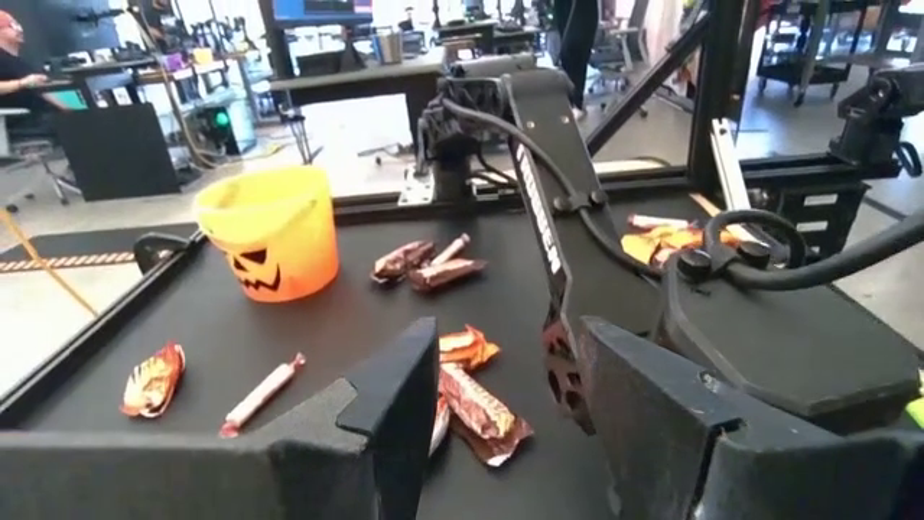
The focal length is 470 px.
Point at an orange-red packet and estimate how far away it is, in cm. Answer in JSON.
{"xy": [152, 383], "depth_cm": 38.9}
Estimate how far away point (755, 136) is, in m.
3.311
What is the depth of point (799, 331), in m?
0.150
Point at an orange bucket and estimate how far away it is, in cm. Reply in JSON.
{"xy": [264, 211], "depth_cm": 45.7}
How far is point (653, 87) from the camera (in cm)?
62.1
